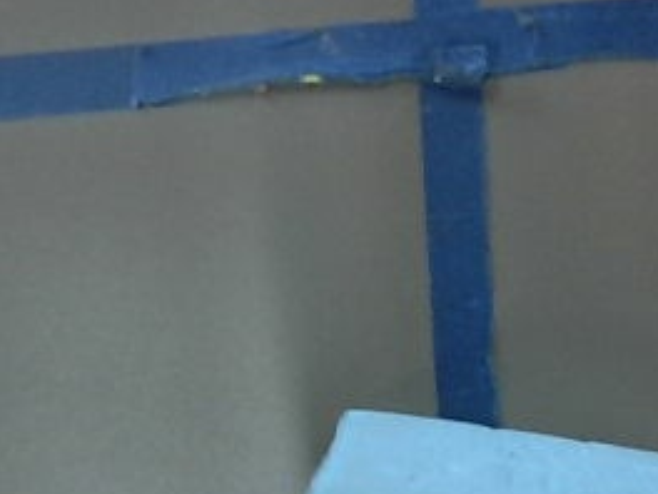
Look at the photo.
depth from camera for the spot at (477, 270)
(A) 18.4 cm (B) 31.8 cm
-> (A)
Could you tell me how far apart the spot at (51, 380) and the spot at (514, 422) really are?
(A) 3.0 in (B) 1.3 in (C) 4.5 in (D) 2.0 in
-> (A)
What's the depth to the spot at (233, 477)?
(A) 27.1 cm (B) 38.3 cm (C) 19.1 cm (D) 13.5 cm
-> (C)
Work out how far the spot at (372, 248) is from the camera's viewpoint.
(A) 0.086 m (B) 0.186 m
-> (B)
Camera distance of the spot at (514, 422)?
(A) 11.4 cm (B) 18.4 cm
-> (B)
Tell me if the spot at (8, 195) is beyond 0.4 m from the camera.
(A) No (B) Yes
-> (A)
